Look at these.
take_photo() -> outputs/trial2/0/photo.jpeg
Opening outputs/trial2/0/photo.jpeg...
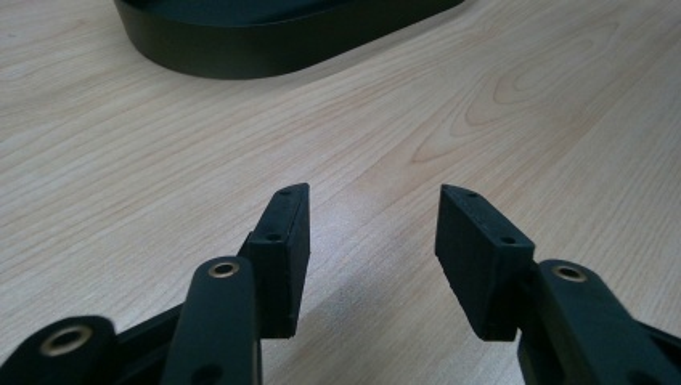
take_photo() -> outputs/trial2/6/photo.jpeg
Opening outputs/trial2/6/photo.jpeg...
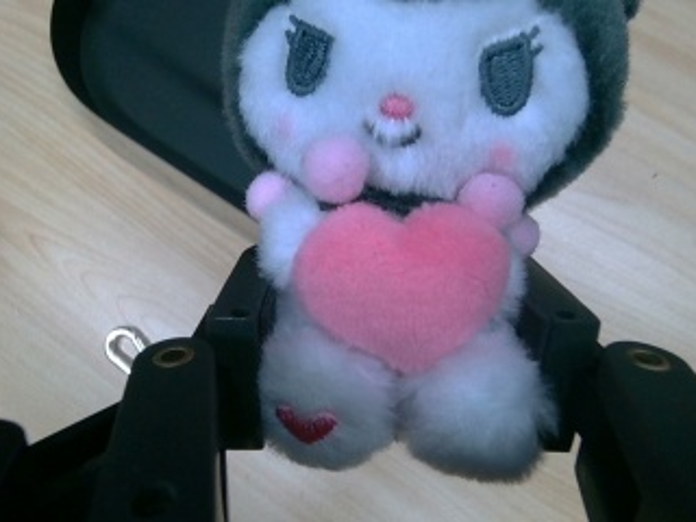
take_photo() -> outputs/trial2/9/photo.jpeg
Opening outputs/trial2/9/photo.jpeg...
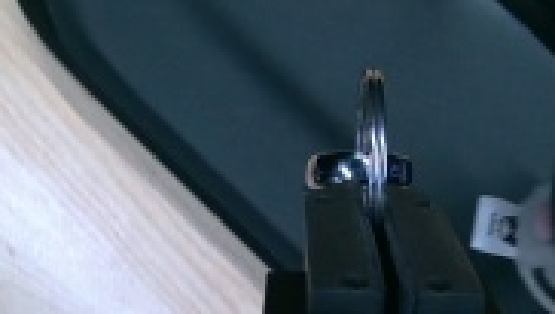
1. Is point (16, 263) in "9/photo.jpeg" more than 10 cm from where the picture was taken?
Yes.
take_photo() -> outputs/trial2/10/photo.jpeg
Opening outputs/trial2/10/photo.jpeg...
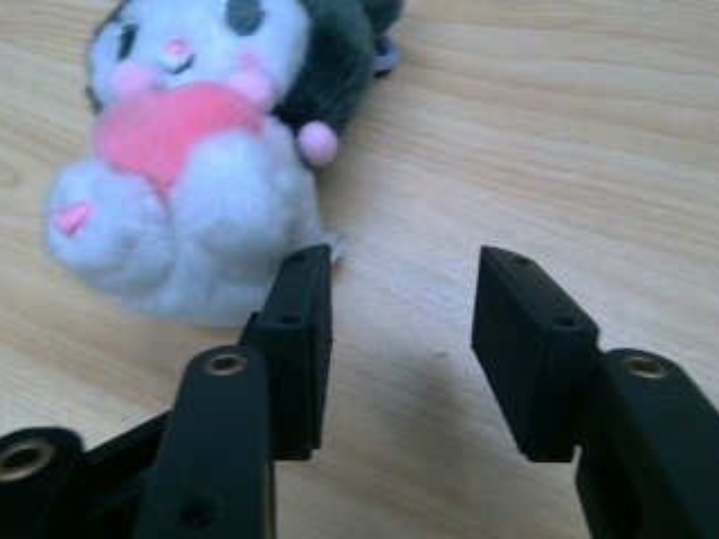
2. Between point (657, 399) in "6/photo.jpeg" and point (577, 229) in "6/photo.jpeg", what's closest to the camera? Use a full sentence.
Of point (577, 229) in "6/photo.jpeg" and point (657, 399) in "6/photo.jpeg", the one nearer the lens is point (657, 399) in "6/photo.jpeg".
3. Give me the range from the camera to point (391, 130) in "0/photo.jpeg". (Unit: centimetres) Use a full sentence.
Seen from the camera, point (391, 130) in "0/photo.jpeg" lies at a depth of 18.1 cm.
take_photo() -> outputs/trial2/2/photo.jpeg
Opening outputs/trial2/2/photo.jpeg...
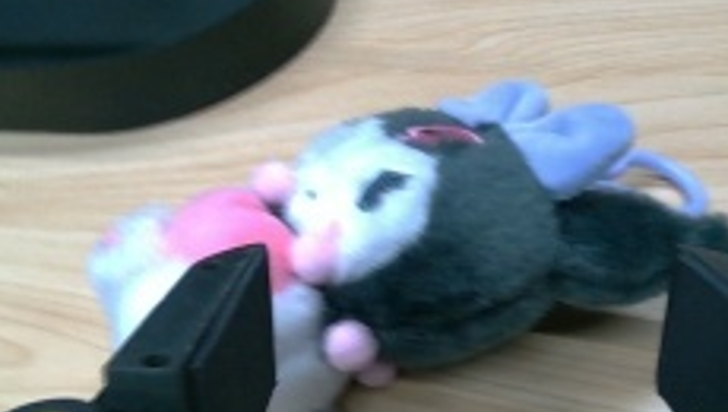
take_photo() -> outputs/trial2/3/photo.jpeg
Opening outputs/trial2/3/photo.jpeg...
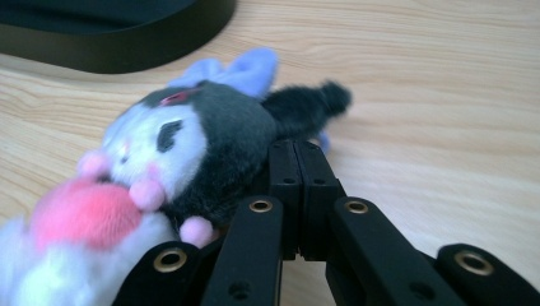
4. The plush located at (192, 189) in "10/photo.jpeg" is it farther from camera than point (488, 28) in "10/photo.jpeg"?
No.
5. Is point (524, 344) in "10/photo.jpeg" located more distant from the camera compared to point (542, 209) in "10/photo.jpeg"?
No.
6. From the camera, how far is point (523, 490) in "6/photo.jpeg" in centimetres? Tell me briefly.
The depth at point (523, 490) in "6/photo.jpeg" is 27.7 cm.
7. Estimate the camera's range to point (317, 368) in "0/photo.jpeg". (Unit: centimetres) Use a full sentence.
The z-distance from the camera to point (317, 368) in "0/photo.jpeg" is 11.0 cm.
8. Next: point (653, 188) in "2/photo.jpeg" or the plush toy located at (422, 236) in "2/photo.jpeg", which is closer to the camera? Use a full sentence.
Between point (653, 188) in "2/photo.jpeg" and the plush toy located at (422, 236) in "2/photo.jpeg", the lens is nearest to the plush toy located at (422, 236) in "2/photo.jpeg".
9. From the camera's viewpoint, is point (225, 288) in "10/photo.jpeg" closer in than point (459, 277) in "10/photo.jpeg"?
Yes.
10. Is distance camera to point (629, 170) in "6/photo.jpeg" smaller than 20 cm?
No.
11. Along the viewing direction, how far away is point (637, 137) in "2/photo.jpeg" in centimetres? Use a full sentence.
The z-distance from the camera to point (637, 137) in "2/photo.jpeg" is 20.5 cm.
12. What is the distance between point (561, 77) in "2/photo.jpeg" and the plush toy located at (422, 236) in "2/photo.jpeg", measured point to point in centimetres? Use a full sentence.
From point (561, 77) in "2/photo.jpeg" to the plush toy located at (422, 236) in "2/photo.jpeg" it is 12.4 cm.
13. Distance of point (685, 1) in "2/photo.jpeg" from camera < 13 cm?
No.
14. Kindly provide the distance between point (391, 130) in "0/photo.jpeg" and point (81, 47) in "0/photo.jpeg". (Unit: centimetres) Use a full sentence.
A string stretched from point (391, 130) in "0/photo.jpeg" to point (81, 47) in "0/photo.jpeg" would measure 19.4 cm.
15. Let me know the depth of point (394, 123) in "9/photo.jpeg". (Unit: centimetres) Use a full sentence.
In camera coordinates, point (394, 123) in "9/photo.jpeg" has a depth of 27.5 cm.
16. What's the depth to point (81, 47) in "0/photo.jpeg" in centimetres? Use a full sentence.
Along the camera's viewing axis, point (81, 47) in "0/photo.jpeg" is 20.9 cm out.
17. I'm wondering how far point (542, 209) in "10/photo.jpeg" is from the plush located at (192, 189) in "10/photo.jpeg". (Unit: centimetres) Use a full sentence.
Between the plush located at (192, 189) in "10/photo.jpeg" and point (542, 209) in "10/photo.jpeg", the distance is 10.3 cm.
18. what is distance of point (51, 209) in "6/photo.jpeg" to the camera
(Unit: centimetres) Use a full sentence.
Seen from the camera, point (51, 209) in "6/photo.jpeg" lies at a depth of 31.4 cm.
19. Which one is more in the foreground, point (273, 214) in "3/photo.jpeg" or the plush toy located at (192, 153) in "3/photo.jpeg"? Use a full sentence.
Between point (273, 214) in "3/photo.jpeg" and the plush toy located at (192, 153) in "3/photo.jpeg", the one closer to the camera is point (273, 214) in "3/photo.jpeg".
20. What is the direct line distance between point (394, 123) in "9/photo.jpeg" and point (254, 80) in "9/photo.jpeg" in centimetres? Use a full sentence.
The vector from point (394, 123) in "9/photo.jpeg" to point (254, 80) in "9/photo.jpeg" has a length of 6.1 cm.
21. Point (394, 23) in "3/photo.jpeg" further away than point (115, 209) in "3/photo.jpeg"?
Yes.
